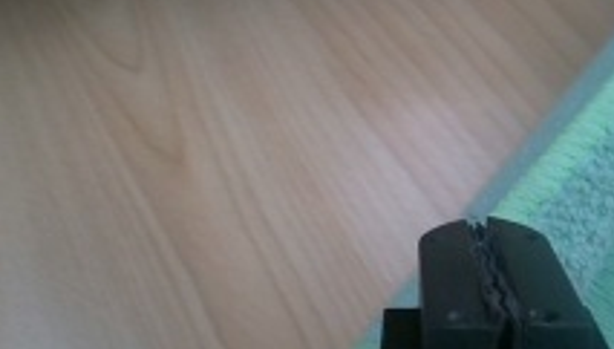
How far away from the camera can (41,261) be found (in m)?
0.19

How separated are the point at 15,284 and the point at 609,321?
0.523ft

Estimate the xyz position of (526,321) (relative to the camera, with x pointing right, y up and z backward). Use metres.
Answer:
(0.026, -0.017, -0.070)

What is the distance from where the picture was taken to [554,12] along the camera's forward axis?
205 mm

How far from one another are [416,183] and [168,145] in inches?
2.99

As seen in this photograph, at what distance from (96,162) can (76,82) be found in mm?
34

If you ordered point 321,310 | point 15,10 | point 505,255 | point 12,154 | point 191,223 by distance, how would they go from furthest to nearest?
point 15,10 → point 12,154 → point 191,223 → point 321,310 → point 505,255

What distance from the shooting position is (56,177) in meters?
0.20

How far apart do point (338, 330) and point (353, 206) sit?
0.04 metres

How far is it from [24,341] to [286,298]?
68mm

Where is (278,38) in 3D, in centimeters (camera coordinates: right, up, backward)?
(-0.8, 4.4, -21.7)

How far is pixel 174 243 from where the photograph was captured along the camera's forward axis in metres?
0.18

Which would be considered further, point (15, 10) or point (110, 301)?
point (15, 10)

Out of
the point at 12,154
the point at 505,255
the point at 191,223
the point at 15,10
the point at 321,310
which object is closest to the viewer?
the point at 505,255

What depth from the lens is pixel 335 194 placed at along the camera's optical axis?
0.596 ft

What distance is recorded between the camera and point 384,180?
18.2 cm

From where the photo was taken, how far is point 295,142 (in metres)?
0.19

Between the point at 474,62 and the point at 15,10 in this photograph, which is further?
the point at 15,10

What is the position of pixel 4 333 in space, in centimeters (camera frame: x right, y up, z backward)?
(-7.8, -4.2, -17.6)

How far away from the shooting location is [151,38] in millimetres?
226

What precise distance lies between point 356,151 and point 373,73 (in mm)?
30

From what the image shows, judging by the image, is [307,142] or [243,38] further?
[243,38]

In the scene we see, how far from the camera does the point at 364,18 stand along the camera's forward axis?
21.6 centimetres
